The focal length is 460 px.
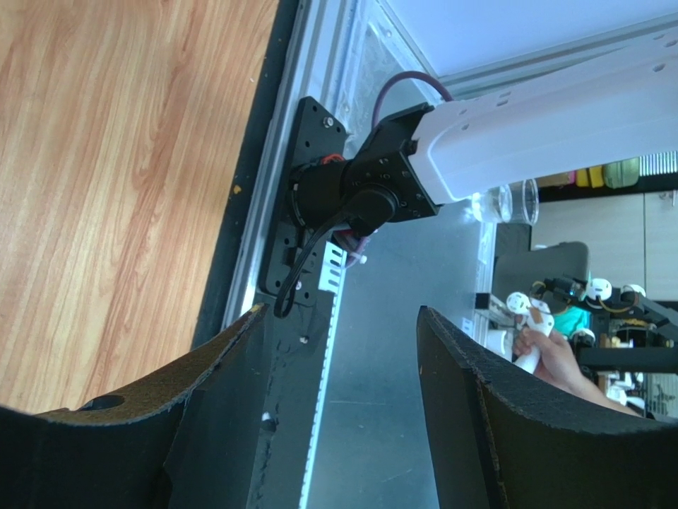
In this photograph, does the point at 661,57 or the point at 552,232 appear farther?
the point at 552,232

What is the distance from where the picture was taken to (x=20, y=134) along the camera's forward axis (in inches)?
10.39

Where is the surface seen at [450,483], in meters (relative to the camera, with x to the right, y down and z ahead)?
(0.025, 0.051, 0.101)

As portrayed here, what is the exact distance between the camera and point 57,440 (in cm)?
4.4

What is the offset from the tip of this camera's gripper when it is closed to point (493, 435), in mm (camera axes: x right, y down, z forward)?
(23, 9, -76)

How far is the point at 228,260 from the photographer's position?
384 mm

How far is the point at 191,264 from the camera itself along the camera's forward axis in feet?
1.156

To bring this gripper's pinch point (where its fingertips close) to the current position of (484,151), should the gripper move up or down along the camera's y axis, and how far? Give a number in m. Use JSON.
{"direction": "up", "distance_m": 0.088}

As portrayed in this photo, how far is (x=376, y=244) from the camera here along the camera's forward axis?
1.815 feet

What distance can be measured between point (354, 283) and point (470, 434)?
0.431m

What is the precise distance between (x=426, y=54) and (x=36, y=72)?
1.770ft

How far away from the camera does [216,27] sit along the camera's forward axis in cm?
37.8

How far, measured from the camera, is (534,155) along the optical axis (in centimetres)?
28.9

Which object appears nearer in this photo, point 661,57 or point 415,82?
point 661,57

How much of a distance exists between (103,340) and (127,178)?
0.357ft

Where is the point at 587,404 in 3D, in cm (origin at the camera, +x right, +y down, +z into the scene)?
(4.3, 2.6, 7.8)

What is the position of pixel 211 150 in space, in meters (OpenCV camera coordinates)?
(-0.102, -0.083, 0.370)

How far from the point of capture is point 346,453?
49.2 cm

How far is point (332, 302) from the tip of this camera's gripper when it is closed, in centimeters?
33.4

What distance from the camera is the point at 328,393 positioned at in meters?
0.471

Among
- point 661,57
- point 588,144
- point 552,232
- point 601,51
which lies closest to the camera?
point 661,57

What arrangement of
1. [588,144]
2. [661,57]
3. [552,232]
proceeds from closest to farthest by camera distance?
1. [661,57]
2. [588,144]
3. [552,232]

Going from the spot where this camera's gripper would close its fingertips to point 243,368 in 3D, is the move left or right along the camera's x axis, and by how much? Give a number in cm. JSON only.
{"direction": "left", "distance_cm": 2.4}

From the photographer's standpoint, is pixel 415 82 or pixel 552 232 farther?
pixel 552 232

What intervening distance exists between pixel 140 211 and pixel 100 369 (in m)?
0.108

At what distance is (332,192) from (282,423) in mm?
213

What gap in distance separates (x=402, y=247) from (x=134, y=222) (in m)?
0.366
